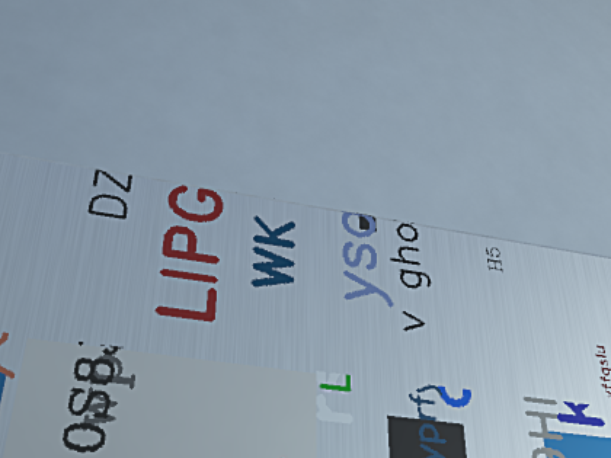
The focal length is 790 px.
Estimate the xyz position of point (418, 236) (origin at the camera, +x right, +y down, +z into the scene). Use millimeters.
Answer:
(28, 2, 194)

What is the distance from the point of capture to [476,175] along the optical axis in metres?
1.18

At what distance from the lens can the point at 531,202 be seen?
3.886ft

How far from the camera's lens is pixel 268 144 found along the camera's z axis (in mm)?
1091

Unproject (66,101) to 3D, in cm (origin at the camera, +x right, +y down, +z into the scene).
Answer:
(-31.3, -16.8, 102.6)

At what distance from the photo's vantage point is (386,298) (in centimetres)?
18.2

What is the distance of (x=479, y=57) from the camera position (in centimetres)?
131.7

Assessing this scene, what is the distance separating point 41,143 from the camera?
0.98m

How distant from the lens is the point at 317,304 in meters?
0.18

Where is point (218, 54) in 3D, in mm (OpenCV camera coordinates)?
(-126, -254, 1147)

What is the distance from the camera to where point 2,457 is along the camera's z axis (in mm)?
141

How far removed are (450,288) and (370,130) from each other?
98.7 centimetres

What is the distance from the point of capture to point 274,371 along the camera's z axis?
0.541 feet
